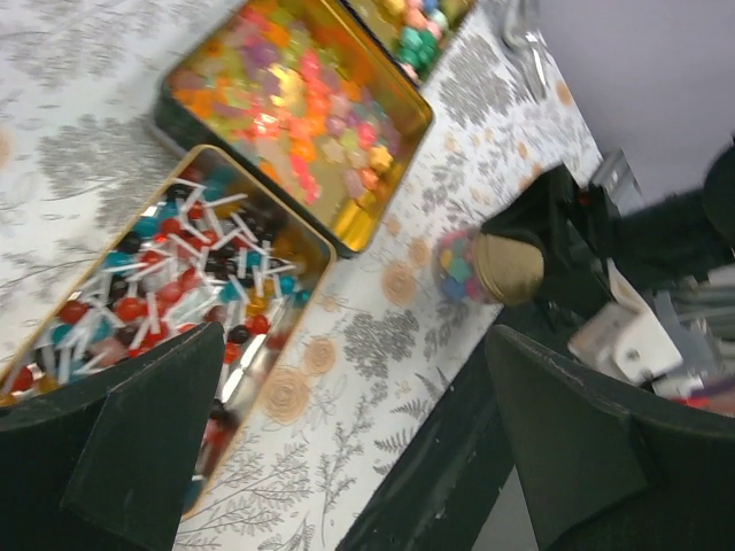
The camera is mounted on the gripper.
the lollipop tin near (173, 277) observed depth (inches): 11.3
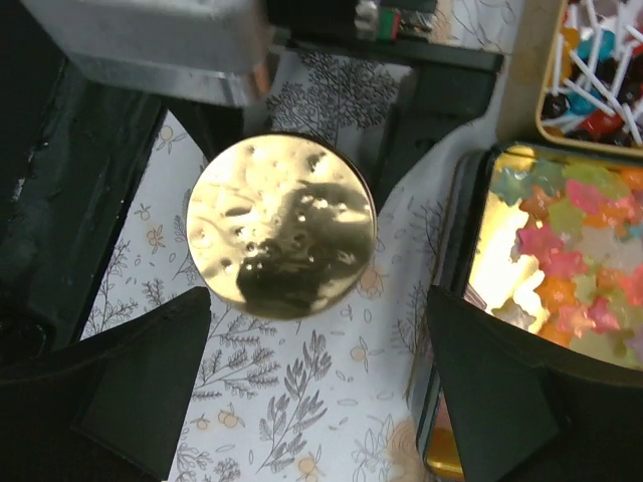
the round tin near (281, 226) observed depth (inches): 6.6
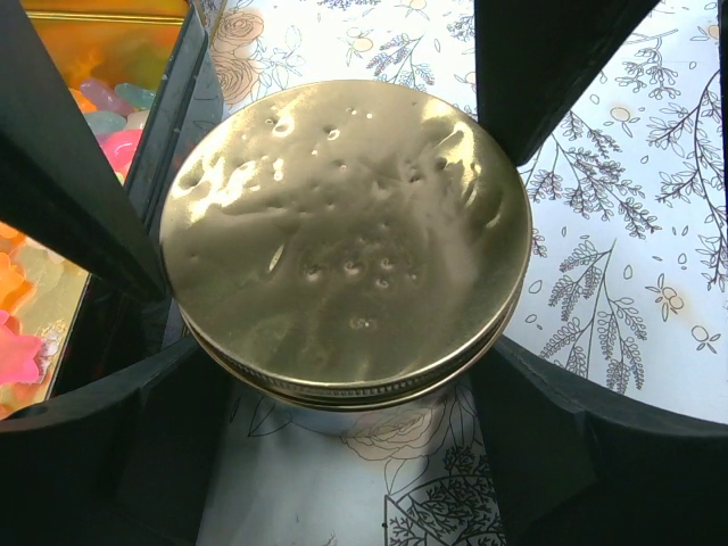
the dented gold lid near (341, 228) observed depth (inches): 3.7
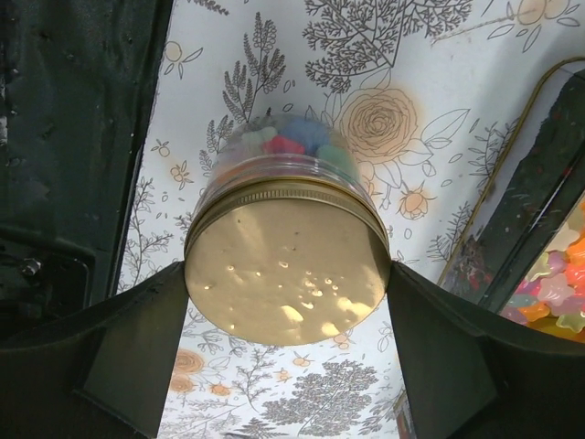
the spot at (81, 187) observed depth (inches): 8.3
